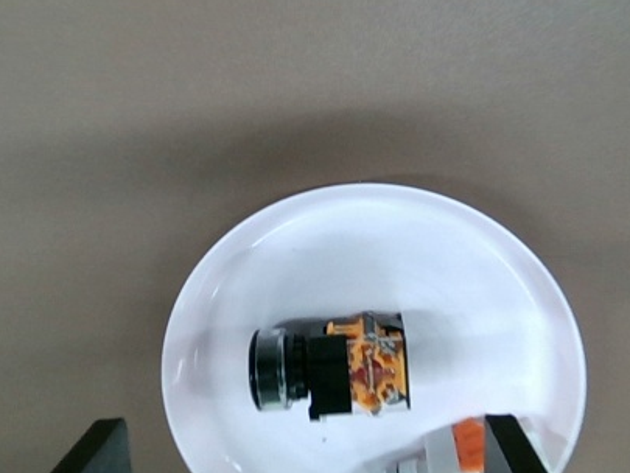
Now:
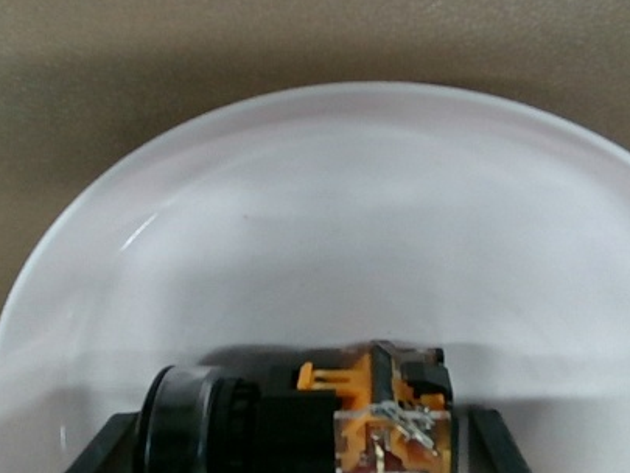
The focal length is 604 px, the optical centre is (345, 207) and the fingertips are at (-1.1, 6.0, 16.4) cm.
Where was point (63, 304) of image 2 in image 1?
[199, 300]
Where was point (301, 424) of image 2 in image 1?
[330, 349]
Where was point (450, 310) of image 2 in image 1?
[403, 291]
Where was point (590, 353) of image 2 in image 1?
[477, 311]
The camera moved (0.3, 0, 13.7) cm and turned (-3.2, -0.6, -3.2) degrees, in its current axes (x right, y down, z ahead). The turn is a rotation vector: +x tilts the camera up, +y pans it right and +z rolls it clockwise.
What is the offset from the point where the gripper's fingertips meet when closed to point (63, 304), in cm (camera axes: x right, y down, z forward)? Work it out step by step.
In image 1: (199, 300)
Lens distortion: small
Corrected for the turn = (199, 300) rotated by (3.2, 0.6, 3.2) degrees = (203, 258)
Disparity in x = 203 - 63 = 140 px
Pixels from centre = 203 - 345 = -142 px
Depth = (focal length * move right - pixels from centre * move ahead) / disparity = (604 * 0.3 - (-142) * 13.7) / 140 = (181.2 - (-1945.4)) / 140 = 2126.6 / 140 = 15.2 cm
Right of the camera = (x - centre x) * depth / focal length = (63 - 345) * 15.2 / 604 = -7.1 cm
Down from the camera = (y - centre y) * depth / focal length = (304 - 207) * 15.2 / 604 = 2.4 cm
Offset = (right, down, depth) - fingertips = (-7.1, 2.4, 15.2) - (-1.1, 6.0, 16.4) = (-6.0, -3.6, -1.2) cm
Between the fingers? no
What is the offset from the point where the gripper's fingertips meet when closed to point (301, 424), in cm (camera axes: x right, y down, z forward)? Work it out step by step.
In image 1: (330, 349)
Lens distortion: small
Corrected for the turn = (330, 349) rotated by (3.2, 0.6, 3.2) degrees = (330, 313)
Disparity in y = 313 - 424 = -111 px
Pixels from centre = 313 - 207 = 106 px
Depth = (focal length * move down - pixels from centre * move ahead) / disparity = (604 * 0 - 106 * 13.7) / (-111) = (0 - 1452.2) / (-111) = -1452.2 / (-111) = 13.1 cm
Right of the camera = (x - centre x) * depth / focal length = (301 - 345) * 13.1 / 604 = -1.0 cm
Down from the camera = (y - centre y) * depth / focal length = (424 - 207) * 13.1 / 604 = 4.7 cm
Offset = (right, down, depth) - fingertips = (-1.0, 4.7, 13.1) - (-1.1, 6.0, 16.4) = (0.1, -1.3, -3.3) cm
Between the fingers? maybe
